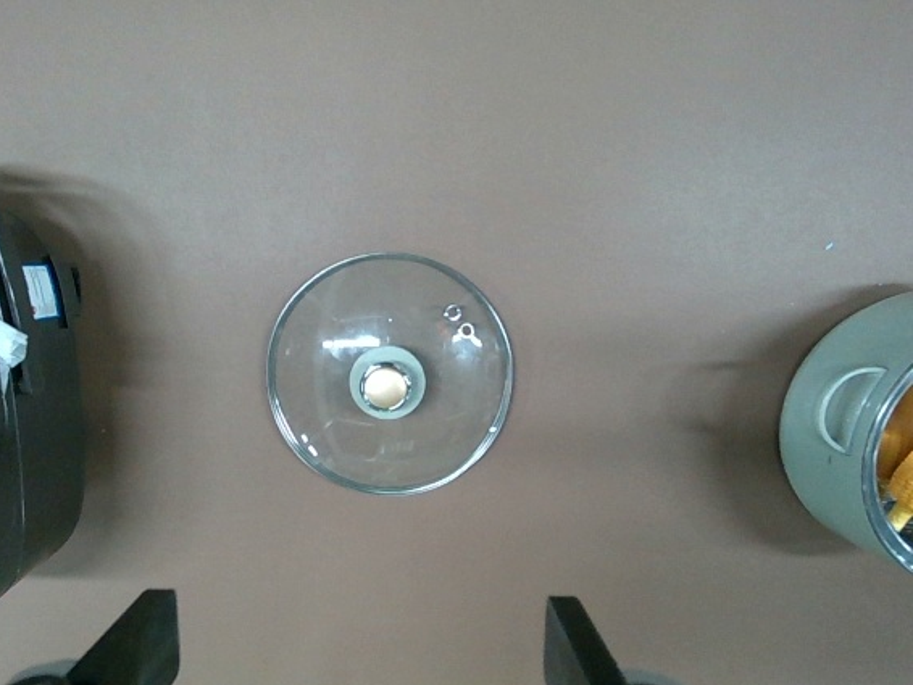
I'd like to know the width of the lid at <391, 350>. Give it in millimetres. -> 239
